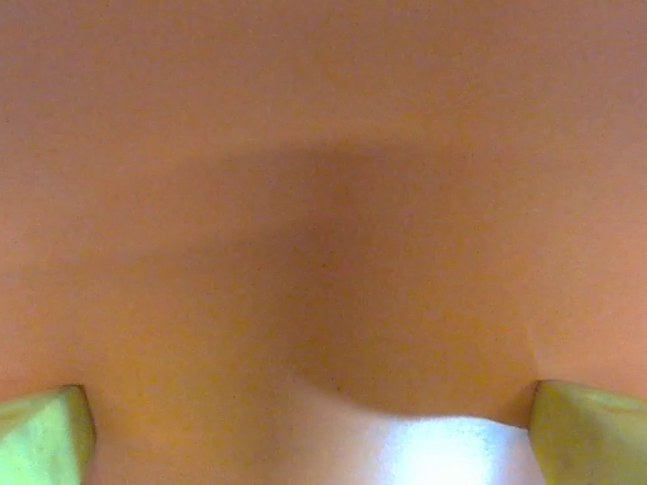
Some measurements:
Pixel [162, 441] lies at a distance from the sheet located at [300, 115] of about 68mm.
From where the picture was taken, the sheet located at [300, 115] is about 74mm away.
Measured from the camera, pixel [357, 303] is 86mm away.
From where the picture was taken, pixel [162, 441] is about 95mm away.
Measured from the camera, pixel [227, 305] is 85mm away.
